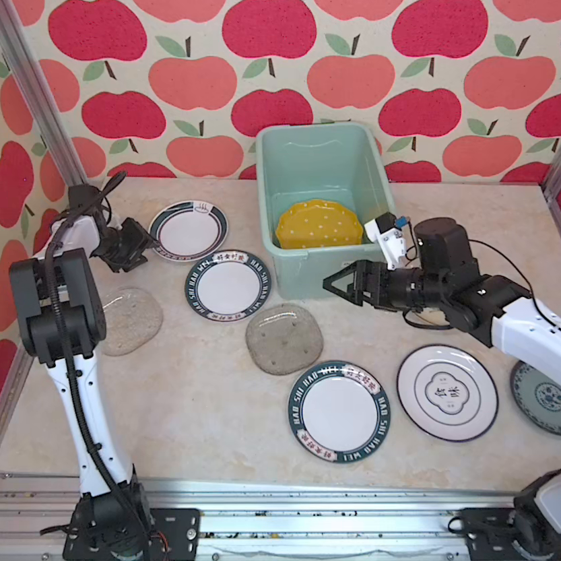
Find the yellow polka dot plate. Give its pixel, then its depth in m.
(307, 225), 1.141 m
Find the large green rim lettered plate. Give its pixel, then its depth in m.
(339, 411), 0.871 m
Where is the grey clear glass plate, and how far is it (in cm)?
(283, 338), 97.4 cm
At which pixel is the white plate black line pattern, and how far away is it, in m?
(446, 392), 0.895 m
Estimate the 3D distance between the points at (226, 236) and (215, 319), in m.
0.211
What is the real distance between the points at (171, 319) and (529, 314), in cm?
67.5
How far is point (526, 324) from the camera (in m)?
0.556
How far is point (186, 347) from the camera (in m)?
0.962
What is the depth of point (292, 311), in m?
1.005
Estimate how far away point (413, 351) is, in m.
0.936
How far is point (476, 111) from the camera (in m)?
1.115
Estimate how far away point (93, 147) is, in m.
1.184
